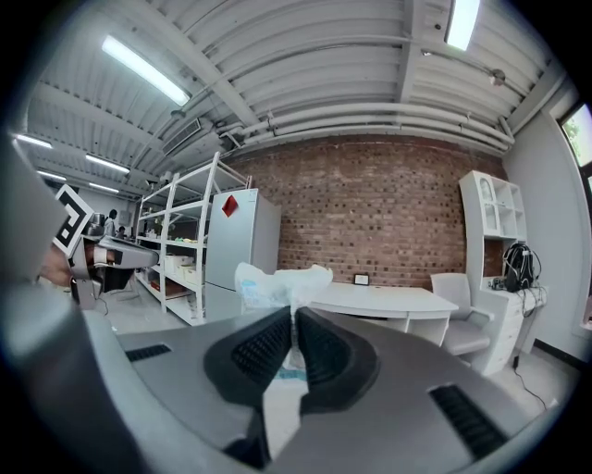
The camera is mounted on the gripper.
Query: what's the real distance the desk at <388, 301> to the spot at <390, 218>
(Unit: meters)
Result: 0.85 m
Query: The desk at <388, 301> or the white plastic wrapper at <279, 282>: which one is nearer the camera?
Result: the white plastic wrapper
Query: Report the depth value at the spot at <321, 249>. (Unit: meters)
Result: 1.49 m
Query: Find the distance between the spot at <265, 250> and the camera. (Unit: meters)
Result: 1.28 m
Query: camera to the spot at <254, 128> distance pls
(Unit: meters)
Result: 1.46 m
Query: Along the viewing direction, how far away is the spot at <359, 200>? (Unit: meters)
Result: 1.41 m
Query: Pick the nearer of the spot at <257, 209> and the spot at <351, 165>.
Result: the spot at <257, 209>
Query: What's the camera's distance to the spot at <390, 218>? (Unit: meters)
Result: 1.29 m
